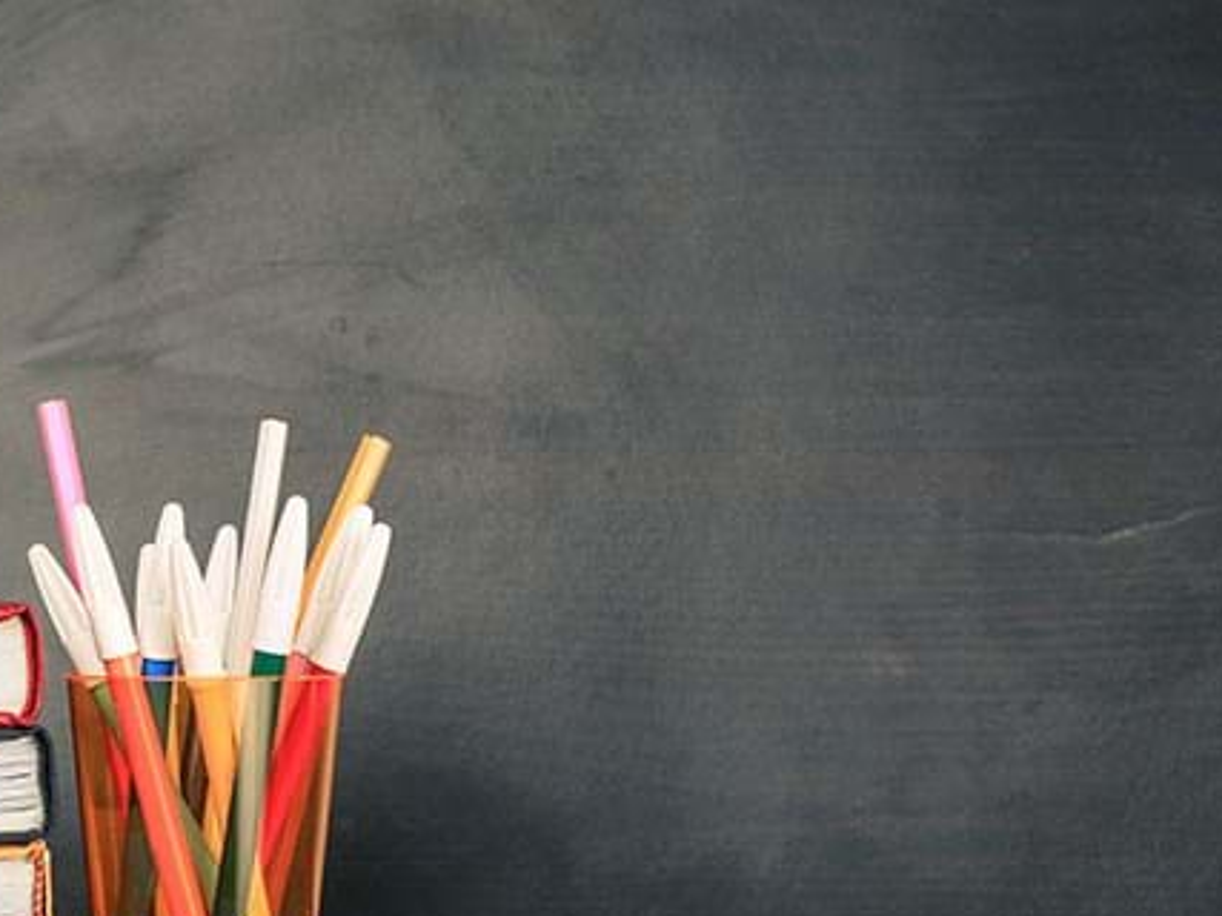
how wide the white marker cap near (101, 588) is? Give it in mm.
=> 10 millimeters
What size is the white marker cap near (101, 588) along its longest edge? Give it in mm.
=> 42 millimeters
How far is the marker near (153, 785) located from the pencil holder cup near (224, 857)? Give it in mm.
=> 29 millimeters
